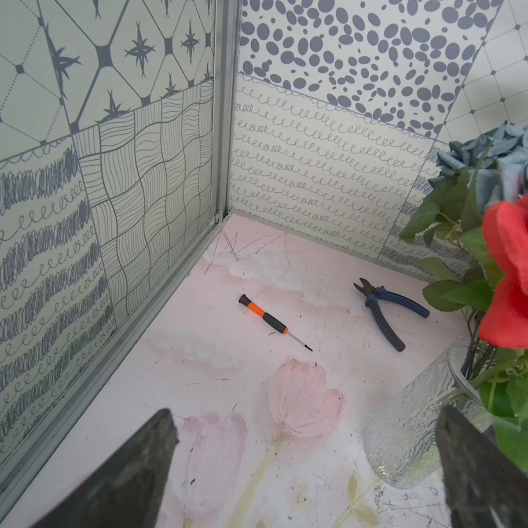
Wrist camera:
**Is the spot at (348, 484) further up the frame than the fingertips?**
no

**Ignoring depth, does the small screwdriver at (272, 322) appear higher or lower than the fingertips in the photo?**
higher

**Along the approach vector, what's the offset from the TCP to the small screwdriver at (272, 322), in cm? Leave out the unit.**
32

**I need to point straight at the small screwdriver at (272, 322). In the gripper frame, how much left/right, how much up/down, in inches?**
left by 2 / down by 9

